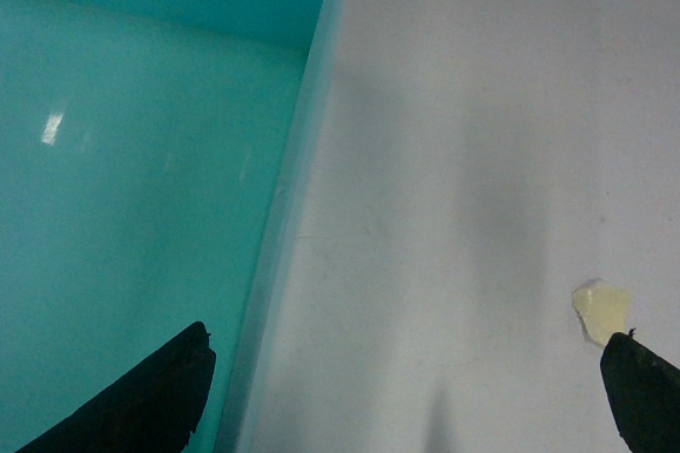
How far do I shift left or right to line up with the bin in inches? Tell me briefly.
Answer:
4.4 inches to the left, approximately.
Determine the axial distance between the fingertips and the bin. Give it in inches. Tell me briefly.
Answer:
About 4.0 inches, forward only.
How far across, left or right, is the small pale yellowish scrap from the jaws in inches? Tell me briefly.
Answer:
3.4 inches to the right, roughly.
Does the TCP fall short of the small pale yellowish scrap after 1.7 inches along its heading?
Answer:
Yes
